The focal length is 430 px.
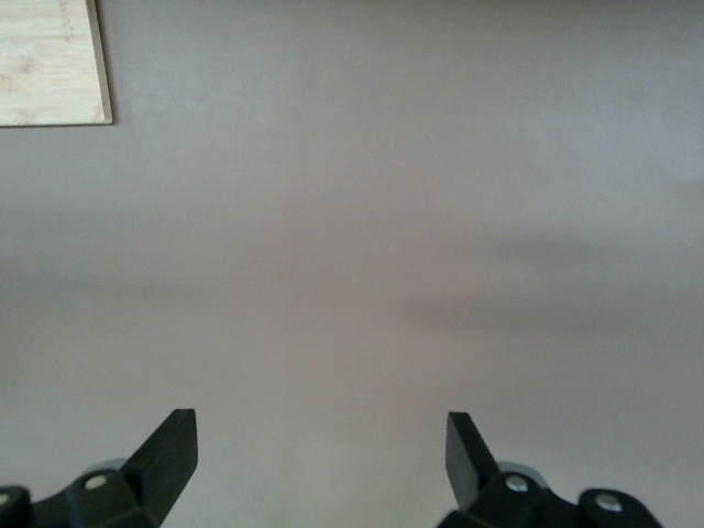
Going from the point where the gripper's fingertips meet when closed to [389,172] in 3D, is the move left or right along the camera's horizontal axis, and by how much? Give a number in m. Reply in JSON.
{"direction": "right", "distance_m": 0.054}

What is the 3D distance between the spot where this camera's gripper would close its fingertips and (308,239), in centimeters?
39.4

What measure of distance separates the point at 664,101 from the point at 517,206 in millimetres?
199

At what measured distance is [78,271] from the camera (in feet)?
1.851

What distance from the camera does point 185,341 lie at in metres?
0.587

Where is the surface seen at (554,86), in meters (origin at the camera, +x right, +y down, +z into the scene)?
(0.231, -0.207, 0.486)

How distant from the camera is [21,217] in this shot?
547mm

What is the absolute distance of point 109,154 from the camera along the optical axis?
1.716ft

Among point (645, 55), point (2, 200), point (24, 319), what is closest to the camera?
point (645, 55)

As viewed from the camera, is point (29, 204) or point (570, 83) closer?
point (570, 83)

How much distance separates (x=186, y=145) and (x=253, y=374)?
31.6 cm

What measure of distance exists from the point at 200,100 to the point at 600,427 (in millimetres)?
690

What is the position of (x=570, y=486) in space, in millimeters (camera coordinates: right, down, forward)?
(322, 330, 630)

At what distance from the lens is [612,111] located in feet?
1.613

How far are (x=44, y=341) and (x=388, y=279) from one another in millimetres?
490

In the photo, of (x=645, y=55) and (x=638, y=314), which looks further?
(x=638, y=314)

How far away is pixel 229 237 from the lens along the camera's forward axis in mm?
546

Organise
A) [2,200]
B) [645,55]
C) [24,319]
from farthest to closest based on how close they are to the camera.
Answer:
[24,319] > [2,200] > [645,55]

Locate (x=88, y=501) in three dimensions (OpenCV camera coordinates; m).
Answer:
(-0.063, 0.056, 0.100)

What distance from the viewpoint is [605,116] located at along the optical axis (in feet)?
1.617

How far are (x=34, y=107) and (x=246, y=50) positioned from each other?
10.30 inches

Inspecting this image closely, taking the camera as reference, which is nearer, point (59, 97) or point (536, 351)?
point (59, 97)

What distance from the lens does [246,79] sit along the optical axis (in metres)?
0.495

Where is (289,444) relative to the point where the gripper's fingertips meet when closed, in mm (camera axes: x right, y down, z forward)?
(-85, 205, 462)

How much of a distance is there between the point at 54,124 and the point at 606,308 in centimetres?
73.0

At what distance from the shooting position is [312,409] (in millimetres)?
609

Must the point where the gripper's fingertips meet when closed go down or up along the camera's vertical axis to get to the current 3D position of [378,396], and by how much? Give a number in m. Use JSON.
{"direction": "down", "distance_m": 0.125}
